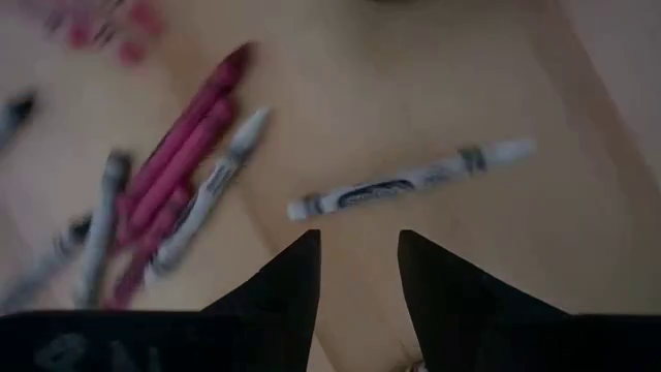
**Would denying that the silvery-white crayon located at x=172, y=248 is to the right of the silvery-grey crayon located at x=476, y=159 be a mistake?**
no

**Compared with the left side of the image, does the right side show more or less of the silvery-grey crayon located at x=476, y=159?**
more

**If a banner gradually covered the image from the bottom up, which of the silvery-grey crayon located at x=476, y=159 or the silvery-white crayon located at x=172, y=248 would be hidden first?**
the silvery-white crayon

